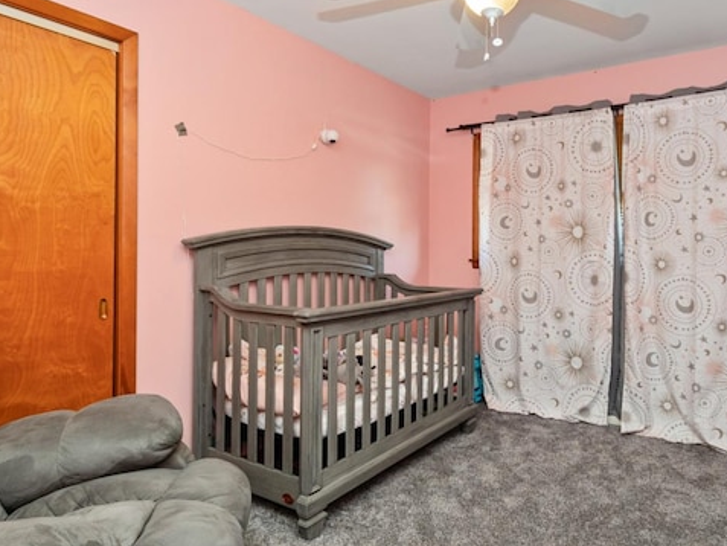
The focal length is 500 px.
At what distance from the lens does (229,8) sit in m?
2.36

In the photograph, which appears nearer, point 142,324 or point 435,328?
point 142,324

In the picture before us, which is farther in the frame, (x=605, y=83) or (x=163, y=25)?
(x=605, y=83)

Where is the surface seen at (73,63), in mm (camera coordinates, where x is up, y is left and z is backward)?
(796, 1092, -1883)

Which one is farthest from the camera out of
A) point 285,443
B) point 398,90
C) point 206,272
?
point 398,90

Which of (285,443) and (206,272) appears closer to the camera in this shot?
(285,443)

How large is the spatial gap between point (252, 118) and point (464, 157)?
1.81 m

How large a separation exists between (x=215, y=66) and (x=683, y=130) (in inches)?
101

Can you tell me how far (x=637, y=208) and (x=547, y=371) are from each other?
1156 mm

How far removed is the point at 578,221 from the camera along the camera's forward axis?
10.1ft

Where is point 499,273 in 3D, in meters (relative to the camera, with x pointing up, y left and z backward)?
(0.00, -0.93, -3.36)

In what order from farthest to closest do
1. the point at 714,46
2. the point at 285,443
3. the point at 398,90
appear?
the point at 398,90
the point at 714,46
the point at 285,443

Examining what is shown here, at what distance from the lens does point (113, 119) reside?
78.9 inches

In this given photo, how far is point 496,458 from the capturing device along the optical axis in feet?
8.32

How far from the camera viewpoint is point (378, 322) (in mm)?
2197

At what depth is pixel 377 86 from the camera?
10.8 feet

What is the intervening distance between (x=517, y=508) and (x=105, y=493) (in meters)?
1.52

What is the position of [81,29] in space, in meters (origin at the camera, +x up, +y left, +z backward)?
(0.93, 1.07, -1.88)

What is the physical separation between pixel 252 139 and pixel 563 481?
2219 millimetres

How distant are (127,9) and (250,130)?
736mm

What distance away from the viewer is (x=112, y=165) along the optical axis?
2.01 meters

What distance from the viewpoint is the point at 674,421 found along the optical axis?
2811mm

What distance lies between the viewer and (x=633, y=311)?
9.57 feet
